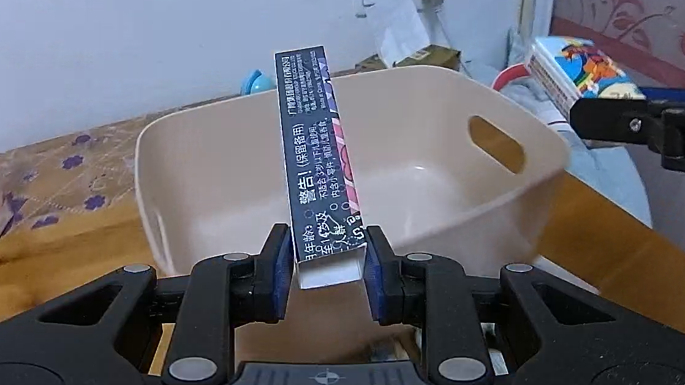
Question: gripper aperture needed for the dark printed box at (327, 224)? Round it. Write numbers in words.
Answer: two centimetres

